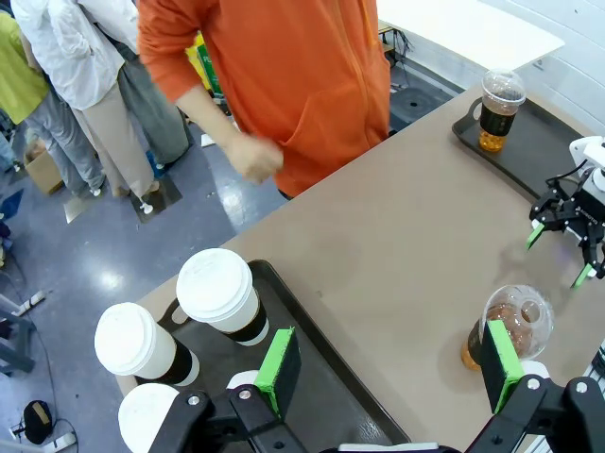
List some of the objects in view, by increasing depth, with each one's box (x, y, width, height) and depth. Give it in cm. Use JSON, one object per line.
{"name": "clear plastic cup", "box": [461, 285, 93, 85], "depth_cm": 29.8}
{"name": "white paper cup", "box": [95, 303, 104, 83], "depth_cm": 35.0}
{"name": "white paper cup", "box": [176, 249, 93, 96], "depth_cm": 37.0}
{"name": "black tray", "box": [159, 260, 250, 191], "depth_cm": 43.4}
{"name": "clear plastic cup", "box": [479, 69, 47, 83], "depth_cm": 53.0}
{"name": "black tray", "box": [452, 98, 129, 100], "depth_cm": 63.0}
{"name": "cardboard box", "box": [25, 139, 38, 55], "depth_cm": 197.4}

